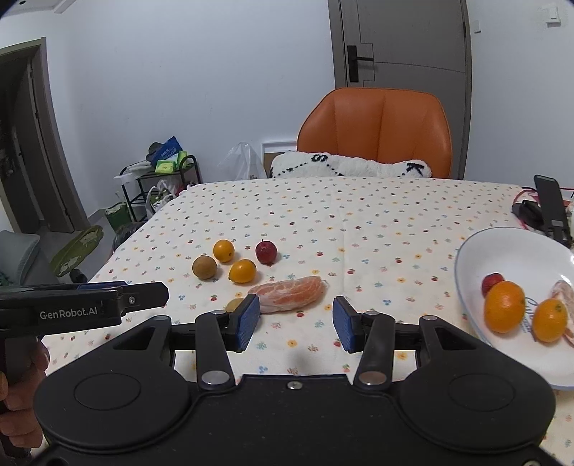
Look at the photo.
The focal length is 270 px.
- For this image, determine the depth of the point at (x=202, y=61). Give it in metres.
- 1.410m.
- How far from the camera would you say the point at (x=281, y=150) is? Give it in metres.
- 1.656m.
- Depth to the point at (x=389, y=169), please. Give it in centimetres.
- 67.0cm.
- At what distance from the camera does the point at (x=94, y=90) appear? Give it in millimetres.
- 1539mm.
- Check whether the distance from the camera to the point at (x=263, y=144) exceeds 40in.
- Yes.
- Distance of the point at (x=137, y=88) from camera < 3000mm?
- Yes.
